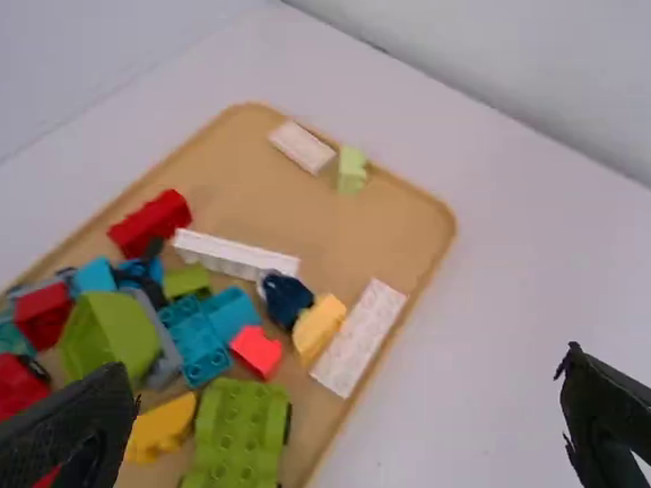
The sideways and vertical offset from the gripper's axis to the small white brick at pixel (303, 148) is 0.042 m to the left and 0.056 m down.
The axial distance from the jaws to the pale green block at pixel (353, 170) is 0.319 m.
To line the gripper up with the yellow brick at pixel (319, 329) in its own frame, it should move 0.019 m to the left and 0.138 m down.
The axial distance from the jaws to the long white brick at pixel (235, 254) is 0.218 m.
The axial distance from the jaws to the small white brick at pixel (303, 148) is 0.355 m.
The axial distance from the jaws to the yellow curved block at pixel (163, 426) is 0.117 m.
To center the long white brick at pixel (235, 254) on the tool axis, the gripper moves 0.083 m to the left and 0.097 m down.
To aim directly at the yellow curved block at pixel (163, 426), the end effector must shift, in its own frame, down.
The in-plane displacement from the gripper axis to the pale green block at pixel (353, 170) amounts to 0.007 m to the right and 0.065 m down.
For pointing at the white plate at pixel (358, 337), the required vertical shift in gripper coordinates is down.
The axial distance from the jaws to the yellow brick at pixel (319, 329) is 0.182 m.
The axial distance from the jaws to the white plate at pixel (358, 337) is 0.196 m.
